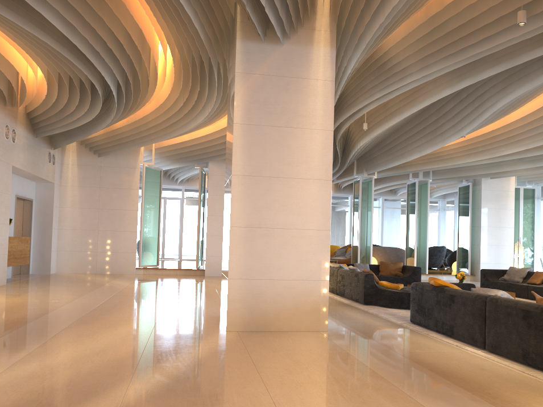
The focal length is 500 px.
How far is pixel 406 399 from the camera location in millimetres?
3452

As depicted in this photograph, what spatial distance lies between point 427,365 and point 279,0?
13.3 ft

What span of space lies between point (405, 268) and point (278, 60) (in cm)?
860

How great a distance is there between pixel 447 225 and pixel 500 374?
2133 centimetres

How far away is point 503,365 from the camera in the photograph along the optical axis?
4.55 meters

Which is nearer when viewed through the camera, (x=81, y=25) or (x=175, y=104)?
(x=81, y=25)

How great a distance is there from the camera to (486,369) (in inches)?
173

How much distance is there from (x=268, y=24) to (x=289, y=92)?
2.86 feet

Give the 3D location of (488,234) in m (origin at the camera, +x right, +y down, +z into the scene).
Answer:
(7.37, 1.06, 16.97)

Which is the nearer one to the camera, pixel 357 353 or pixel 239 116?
pixel 357 353

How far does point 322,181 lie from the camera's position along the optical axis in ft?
20.6

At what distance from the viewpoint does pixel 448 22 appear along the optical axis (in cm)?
629

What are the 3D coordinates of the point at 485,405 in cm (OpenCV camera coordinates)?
(147, 138, 337)

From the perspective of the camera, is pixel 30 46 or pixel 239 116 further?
pixel 30 46

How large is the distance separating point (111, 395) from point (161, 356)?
1216 mm

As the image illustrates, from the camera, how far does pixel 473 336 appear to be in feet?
17.5

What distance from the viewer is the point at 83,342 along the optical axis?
5.11 meters

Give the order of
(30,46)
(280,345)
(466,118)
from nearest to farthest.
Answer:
1. (280,345)
2. (30,46)
3. (466,118)

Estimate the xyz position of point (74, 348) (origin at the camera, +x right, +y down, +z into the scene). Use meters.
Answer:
(-1.89, 1.39, 4.81)

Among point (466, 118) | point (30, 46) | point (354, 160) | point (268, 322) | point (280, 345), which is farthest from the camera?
point (354, 160)

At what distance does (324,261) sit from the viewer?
6.19 meters

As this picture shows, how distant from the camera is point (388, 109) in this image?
9.94m

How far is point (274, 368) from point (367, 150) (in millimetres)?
11520
